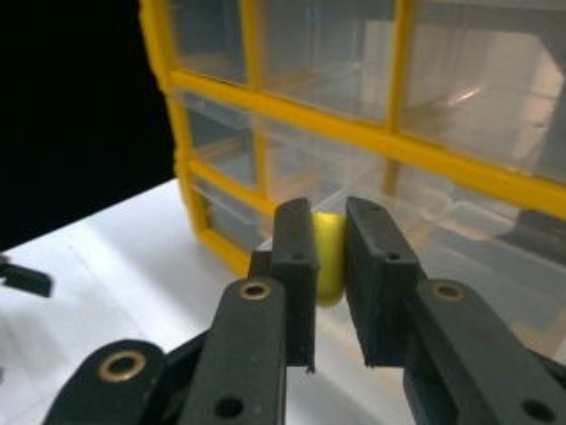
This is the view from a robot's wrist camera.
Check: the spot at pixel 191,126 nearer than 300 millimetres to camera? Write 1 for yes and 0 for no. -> 0
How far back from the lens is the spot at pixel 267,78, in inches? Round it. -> 11 inches
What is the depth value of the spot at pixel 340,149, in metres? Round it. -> 0.25 metres
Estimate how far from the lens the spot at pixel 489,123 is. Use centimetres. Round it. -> 18 centimetres
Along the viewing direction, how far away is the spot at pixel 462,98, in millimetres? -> 183 millimetres
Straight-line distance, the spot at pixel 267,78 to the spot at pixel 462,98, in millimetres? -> 143 millimetres
